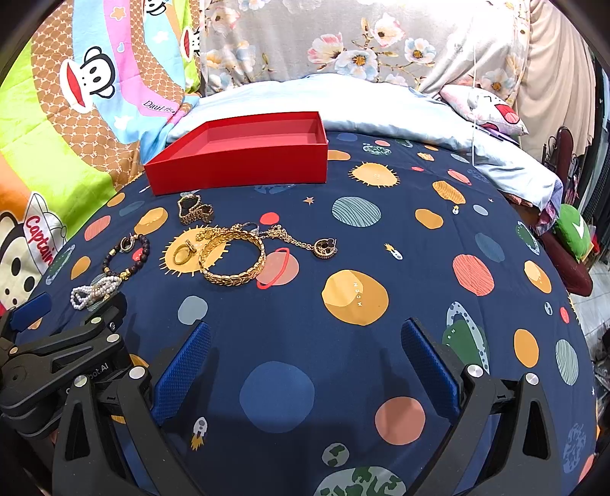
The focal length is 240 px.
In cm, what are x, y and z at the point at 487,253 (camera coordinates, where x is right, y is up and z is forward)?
(18.4, 0.3, 19.0)

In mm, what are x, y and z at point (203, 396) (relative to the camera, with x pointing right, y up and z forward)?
(-60, -81, 111)

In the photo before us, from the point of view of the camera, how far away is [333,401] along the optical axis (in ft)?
0.368

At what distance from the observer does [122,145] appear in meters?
0.367

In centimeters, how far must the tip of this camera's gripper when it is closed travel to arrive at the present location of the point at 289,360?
2.7

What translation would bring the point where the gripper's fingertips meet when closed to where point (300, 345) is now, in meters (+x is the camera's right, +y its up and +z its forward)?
(-0.004, -0.017, 0.009)

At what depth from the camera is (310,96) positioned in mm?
679

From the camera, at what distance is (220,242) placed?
205mm

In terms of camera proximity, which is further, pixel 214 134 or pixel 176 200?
pixel 214 134

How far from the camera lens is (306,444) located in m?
0.095

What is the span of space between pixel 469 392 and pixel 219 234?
216 mm

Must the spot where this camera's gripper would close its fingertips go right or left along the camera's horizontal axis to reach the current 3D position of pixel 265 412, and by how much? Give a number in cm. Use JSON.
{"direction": "left", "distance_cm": 2.4}

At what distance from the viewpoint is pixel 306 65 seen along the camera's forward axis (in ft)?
2.958

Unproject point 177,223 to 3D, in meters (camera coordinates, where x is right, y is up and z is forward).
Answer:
(-0.140, 0.037, 0.228)

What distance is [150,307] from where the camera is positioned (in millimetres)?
153

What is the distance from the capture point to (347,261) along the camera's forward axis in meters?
0.186

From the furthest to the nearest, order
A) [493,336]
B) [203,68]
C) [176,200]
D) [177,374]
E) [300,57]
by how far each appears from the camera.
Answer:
[300,57]
[203,68]
[176,200]
[493,336]
[177,374]

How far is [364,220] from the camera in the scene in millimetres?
223

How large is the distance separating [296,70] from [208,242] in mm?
1186

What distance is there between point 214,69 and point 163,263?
1.236m

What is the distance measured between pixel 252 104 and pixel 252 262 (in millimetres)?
576

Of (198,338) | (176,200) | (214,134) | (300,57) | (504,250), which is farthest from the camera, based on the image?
(300,57)

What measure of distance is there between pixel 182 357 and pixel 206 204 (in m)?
0.192

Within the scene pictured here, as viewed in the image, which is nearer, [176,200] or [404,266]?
[404,266]

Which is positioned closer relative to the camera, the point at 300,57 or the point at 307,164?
the point at 307,164

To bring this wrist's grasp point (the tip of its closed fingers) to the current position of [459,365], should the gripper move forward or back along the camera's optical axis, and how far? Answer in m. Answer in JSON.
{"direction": "back", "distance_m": 0.061}

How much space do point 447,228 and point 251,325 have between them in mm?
211
